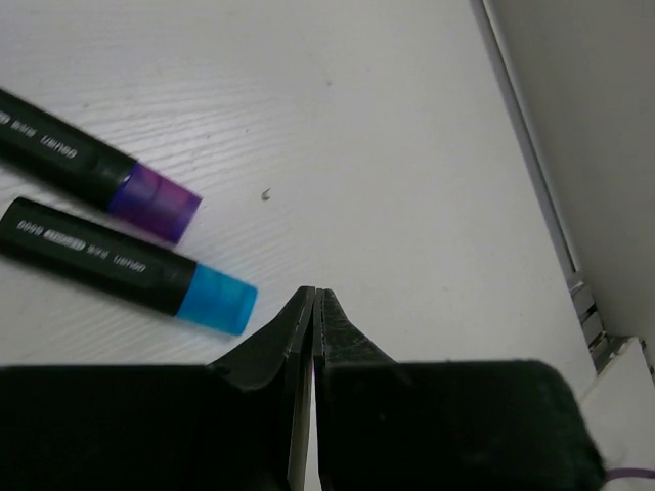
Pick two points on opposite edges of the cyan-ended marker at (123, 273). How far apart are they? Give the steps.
Actual size: about 2.4 cm
Edges: (116, 293), (136, 238)
Apparent size = sqrt((136 - 116)^2 + (293 - 238)^2) = 59 px
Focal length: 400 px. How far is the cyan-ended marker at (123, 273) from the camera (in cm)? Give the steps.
Distance = focal length * actual size / apparent size = 400 * 2.4 / 59 = 16.3 cm
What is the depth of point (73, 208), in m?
0.170
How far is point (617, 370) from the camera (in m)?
0.386
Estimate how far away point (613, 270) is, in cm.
39.9
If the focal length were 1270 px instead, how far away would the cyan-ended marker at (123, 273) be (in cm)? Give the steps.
Distance = focal length * actual size / apparent size = 1270 * 2.4 / 59 = 51.7 cm
